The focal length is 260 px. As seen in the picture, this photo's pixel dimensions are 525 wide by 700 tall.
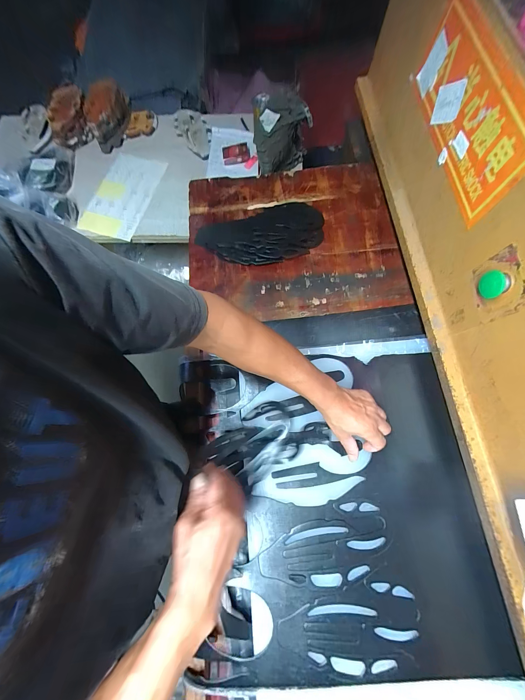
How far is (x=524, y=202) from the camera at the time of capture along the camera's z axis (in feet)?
1.067

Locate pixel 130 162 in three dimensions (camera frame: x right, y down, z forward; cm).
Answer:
(-48.1, -68.5, 93.0)

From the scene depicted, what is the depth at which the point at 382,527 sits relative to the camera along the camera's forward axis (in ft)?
1.450

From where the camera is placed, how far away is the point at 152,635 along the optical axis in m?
0.258

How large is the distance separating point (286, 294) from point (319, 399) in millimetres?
293

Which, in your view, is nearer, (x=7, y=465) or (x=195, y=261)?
(x=7, y=465)

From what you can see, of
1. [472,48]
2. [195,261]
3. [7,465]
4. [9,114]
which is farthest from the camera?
[9,114]

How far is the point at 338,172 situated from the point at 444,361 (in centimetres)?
55.5

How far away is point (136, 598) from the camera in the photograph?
307 millimetres

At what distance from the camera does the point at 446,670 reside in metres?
0.392

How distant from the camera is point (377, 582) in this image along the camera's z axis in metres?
0.421

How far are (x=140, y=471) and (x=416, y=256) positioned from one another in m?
0.613

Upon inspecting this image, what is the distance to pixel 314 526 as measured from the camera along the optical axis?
0.449 meters

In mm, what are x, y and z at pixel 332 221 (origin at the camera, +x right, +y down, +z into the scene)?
(177, -326, 650)

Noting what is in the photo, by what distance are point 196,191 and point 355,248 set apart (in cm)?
47.7

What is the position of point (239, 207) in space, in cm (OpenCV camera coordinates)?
(-6.3, -38.8, 69.5)

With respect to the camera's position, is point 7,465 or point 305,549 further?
point 305,549

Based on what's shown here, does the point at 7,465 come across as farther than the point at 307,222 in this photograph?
No

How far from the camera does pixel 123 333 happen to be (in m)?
0.243

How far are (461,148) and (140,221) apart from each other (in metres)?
0.894

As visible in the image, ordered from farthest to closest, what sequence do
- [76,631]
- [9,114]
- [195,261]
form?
[9,114], [195,261], [76,631]

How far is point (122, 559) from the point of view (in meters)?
0.292

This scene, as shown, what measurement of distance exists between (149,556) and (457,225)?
2.244 feet
